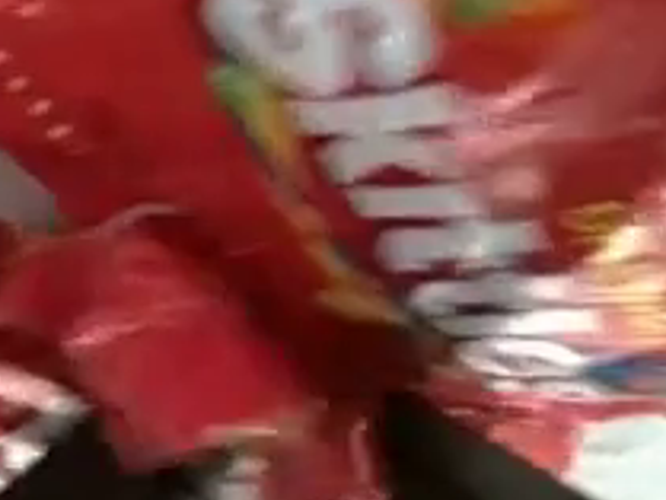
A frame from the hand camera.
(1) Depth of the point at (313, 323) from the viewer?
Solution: roughly 97 mm
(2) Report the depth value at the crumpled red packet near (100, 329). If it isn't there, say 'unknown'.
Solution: roughly 86 mm
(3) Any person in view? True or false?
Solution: false
